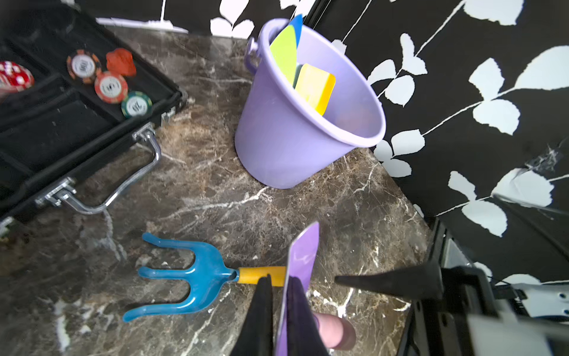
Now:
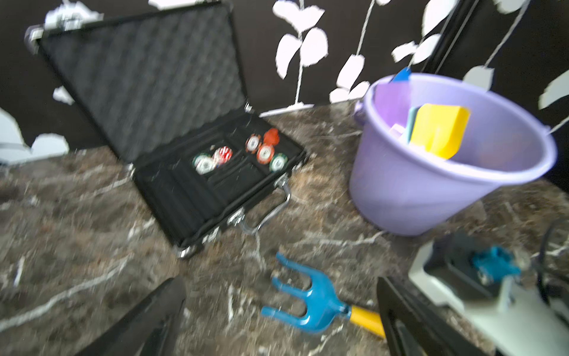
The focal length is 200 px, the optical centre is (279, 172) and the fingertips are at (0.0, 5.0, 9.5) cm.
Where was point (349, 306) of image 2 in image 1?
[237, 270]
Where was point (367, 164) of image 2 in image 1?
[258, 115]
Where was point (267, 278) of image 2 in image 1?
[130, 270]
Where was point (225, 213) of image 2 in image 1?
[28, 190]
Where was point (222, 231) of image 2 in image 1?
[23, 221]
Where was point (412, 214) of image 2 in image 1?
[292, 170]
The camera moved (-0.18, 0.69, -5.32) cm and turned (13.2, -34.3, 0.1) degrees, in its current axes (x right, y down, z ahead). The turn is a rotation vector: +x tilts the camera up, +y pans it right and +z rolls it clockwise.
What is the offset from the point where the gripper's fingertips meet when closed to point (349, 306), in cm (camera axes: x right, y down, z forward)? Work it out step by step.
Match in image 1: (237, 270)
Lens distortion: small
Without the rotation = (237, 270) rotated by (-13.2, 34.3, -0.1) degrees = (366, 346)
Disparity in y = 346 − 306 = 40 px
Pixels from centre = 346 − 172 = 174 px
Depth = (focal length × move down − pixels from centre × move ahead) / disparity = (200 × 0.69 − 174 × (-5.32)) / 40 = (138 − (-925.68)) / 40 = 1063.68 / 40 = 26.6 cm
Right of the camera ≈ 9.4 cm
Down from the camera ≈ 16.7 cm
Offset = (right, down, depth) − fingertips = (9.4, 16.7, 26.6) − (0.0, 5.0, 9.5) = (9.4, 11.7, 17.1) cm
Is that point where the fingertips would close? no
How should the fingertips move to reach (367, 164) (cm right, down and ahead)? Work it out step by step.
Match in image 1: (258, 115)
Lens distortion: small
Without the rotation = (258, 115) rotated by (-13.2, 34.3, -0.1) degrees = (385, 160)
Disparity in x = 385 − 367 = 18 px
Pixels from centre = 385 − 279 = 106 px
Depth = (focal length × move right − pixels from centre × move ahead) / disparity = (200 × (-0.18) − 106 × (-5.32)) / 18 = (-36 − (-563.92)) / 18 = 527.92 / 18 = 29.3 cm
Right of the camera = (x − centre x) × depth / focal length = (367 − 279) × 29.3 / 200 = 12.9 cm
Down from the camera = (y − centre y) × depth / focal length = (164 − 172) × 29.3 / 200 = -1.2 cm
Offset = (right, down, depth) − fingertips = (12.9, -1.2, 29.3) − (0.0, 5.0, 9.5) = (12.9, -6.2, 19.8) cm
Is that point where the fingertips would close? no
